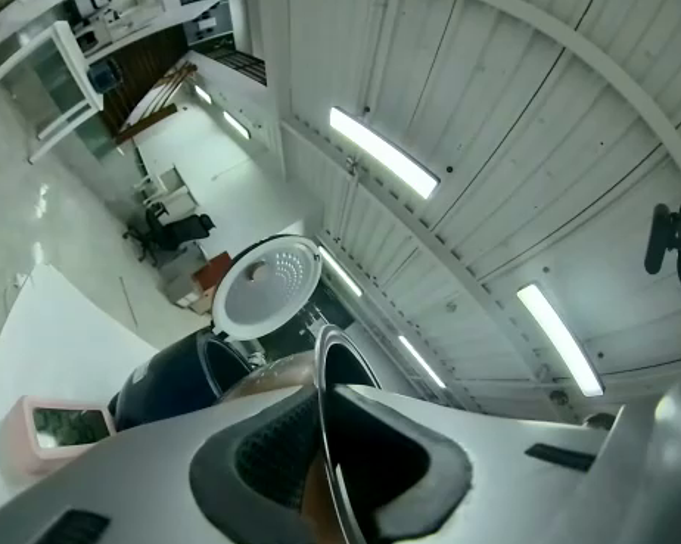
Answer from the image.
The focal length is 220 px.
Point (463, 403) appears at a camera distance of 3.61 m.
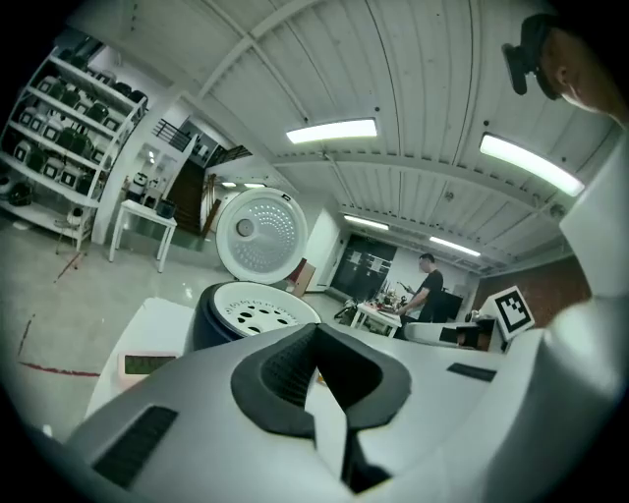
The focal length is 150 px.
Point (439, 249) appears at a camera distance of 3.64 m.
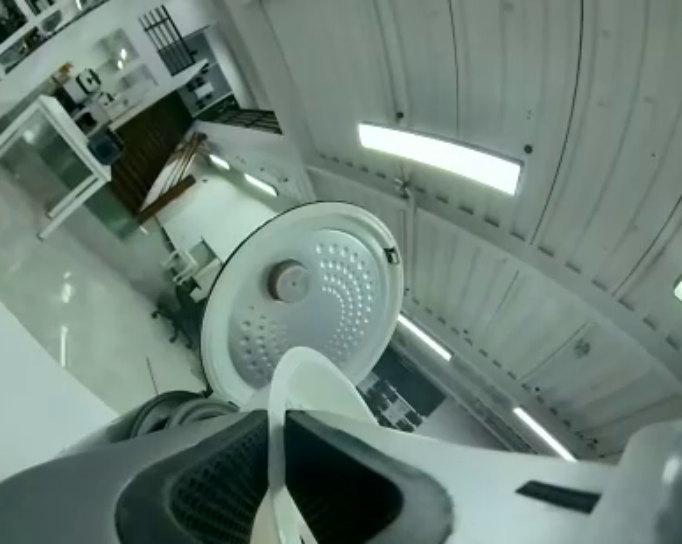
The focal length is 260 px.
Point (326, 171) appears at a camera distance of 3.14 m.
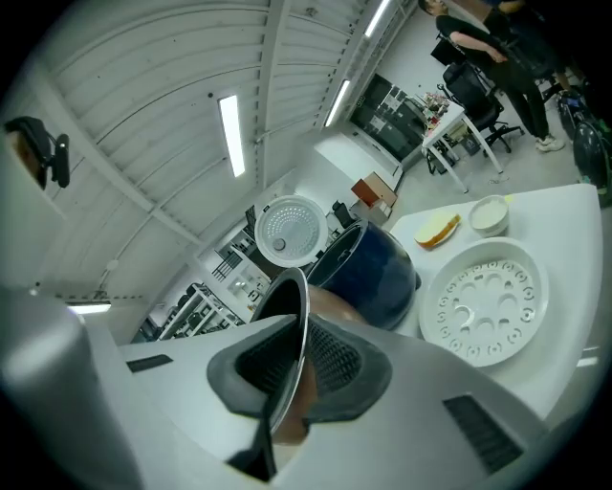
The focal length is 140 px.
Point (340, 118) appears at a camera distance of 3.44 m.
